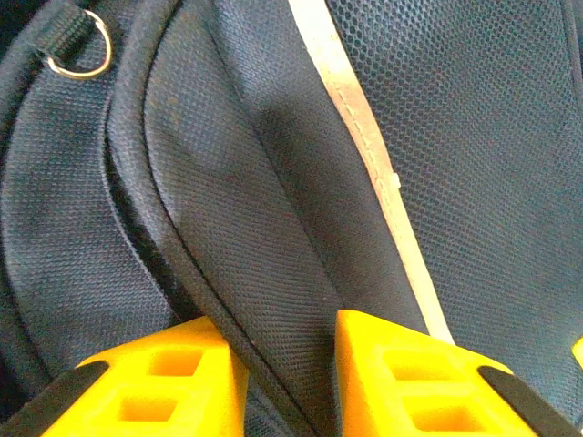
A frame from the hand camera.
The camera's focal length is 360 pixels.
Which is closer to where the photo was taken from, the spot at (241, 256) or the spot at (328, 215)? The spot at (241, 256).
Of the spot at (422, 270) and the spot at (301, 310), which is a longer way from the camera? The spot at (422, 270).
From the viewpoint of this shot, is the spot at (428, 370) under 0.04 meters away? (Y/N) N.
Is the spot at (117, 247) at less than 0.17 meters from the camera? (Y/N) Y.
